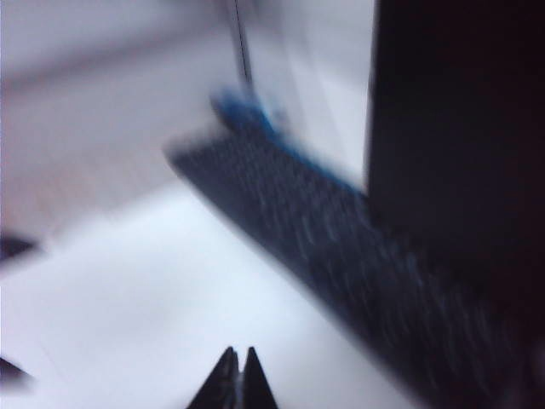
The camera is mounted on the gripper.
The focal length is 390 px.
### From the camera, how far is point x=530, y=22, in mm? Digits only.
156

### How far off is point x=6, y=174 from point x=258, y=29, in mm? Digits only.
459

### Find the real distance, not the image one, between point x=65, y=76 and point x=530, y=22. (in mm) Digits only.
596

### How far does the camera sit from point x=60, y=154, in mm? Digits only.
619

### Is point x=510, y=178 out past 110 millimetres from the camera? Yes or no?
yes

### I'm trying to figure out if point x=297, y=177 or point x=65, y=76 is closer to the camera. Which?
point x=297, y=177

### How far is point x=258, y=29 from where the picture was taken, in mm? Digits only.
656

